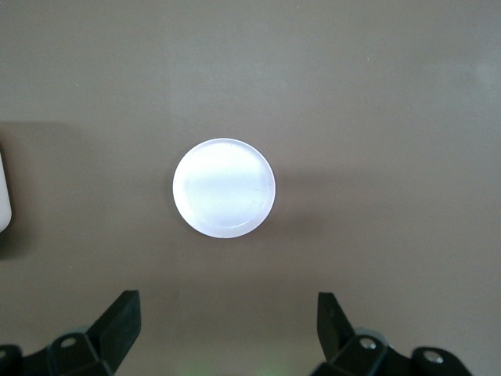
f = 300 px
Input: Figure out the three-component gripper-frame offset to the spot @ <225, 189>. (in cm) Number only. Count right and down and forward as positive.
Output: [-3.6, -1.4, 40.4]
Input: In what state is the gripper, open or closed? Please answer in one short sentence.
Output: The gripper is open.
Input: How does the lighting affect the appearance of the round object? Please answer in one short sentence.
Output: The round object appears very bright and somewhat overexposed.
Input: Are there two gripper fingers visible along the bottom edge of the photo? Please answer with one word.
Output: Yes
